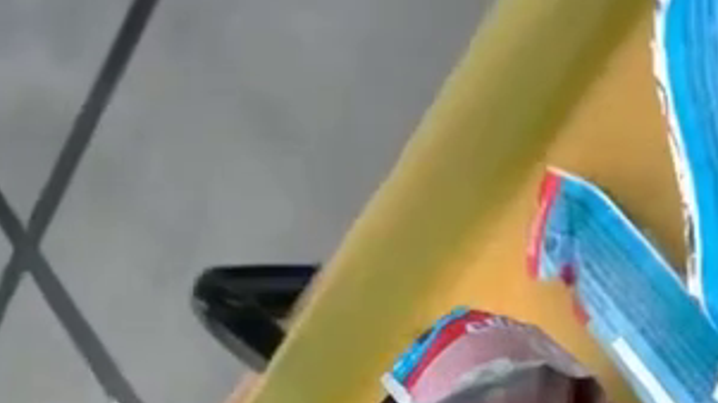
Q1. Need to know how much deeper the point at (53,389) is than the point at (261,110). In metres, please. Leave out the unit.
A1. 0.3

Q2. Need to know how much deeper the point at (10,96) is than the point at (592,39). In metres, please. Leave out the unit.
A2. 1.7

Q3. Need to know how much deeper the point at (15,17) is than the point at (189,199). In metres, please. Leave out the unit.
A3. 0.4

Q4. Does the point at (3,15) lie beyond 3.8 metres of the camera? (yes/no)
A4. No.

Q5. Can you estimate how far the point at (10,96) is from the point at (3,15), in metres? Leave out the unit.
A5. 0.2

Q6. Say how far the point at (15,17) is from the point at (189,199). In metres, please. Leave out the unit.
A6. 0.8

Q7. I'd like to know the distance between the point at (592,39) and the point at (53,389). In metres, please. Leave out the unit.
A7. 1.8

